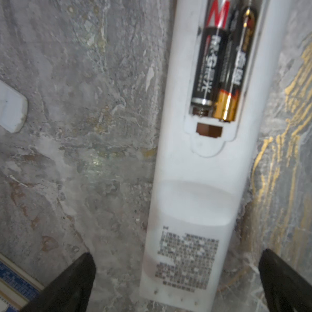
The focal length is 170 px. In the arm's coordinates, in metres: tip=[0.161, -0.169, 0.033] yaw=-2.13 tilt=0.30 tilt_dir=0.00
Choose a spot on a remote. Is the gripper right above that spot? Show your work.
Remote: pixel (198, 189)
Spot straight below the gripper: (176, 251)
Error right in the picture ≈ 0.011 m
Error up in the picture ≈ 0.037 m
Picture right, in the arm's axes = (cos(yaw), sin(yaw)) = (cos(-2.13), sin(-2.13)) = (-0.531, -0.848)
Picture up, in the arm's axes = (-sin(yaw), cos(yaw)) = (0.848, -0.531)
Move = error right * picture right + error up * picture up = 0.011 * (-0.531, -0.848) + 0.037 * (0.848, -0.531) = (0.026, -0.029) m
Target = tip + move = (0.161, -0.169) + (0.026, -0.029) = (0.187, -0.198) m
Distance to move = sqrt(0.026^2 + (-0.029)^2) = 0.039 m
Lined up (within 0.02 m)? 0.039 >= 0.02, so no
